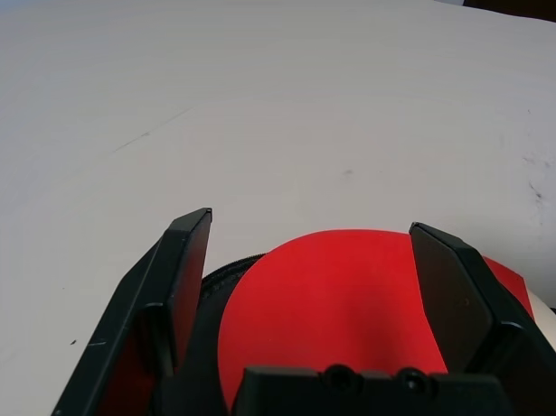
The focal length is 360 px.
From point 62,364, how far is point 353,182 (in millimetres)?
242

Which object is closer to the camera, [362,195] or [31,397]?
[31,397]

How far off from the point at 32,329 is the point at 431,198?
30.0 cm

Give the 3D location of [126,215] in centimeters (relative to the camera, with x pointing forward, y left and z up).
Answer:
(28.5, 12.1, -0.6)

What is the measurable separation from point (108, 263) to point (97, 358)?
0.210 meters

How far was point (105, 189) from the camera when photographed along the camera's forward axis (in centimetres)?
30.5

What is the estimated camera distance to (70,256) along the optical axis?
0.858 ft

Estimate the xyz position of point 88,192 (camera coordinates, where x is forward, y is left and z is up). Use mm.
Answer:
(303, 161, 13)

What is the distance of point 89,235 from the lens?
273 millimetres

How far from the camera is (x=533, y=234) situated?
26.2 centimetres

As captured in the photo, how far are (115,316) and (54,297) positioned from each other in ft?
0.675

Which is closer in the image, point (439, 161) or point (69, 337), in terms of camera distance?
point (69, 337)

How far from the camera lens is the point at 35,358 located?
0.702 ft

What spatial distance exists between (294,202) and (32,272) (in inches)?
7.79

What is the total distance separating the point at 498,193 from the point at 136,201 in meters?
0.297

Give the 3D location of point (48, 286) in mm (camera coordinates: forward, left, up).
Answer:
(246, 158, -54)

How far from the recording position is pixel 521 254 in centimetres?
25.1

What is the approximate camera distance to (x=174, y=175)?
1.026 feet

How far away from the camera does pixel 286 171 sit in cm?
31.4

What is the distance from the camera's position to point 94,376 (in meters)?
0.063

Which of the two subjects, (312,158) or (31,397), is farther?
(312,158)
